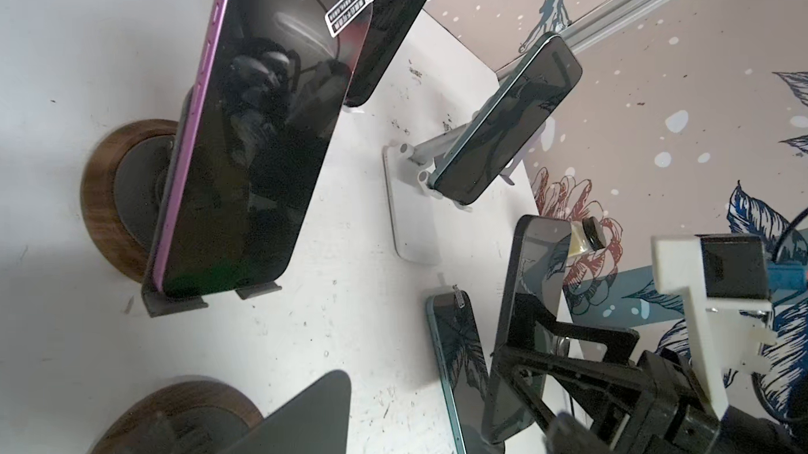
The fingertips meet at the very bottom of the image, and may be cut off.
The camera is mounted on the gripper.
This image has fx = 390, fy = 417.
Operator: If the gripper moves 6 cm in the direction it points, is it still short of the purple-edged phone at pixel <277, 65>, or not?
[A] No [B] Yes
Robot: B
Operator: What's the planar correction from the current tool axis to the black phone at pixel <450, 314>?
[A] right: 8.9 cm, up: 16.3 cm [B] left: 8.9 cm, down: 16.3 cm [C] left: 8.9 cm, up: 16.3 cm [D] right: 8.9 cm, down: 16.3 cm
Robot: D
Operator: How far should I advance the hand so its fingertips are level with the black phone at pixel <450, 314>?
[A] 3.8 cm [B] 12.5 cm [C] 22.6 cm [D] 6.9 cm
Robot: C
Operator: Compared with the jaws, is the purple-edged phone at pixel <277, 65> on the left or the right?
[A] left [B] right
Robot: A
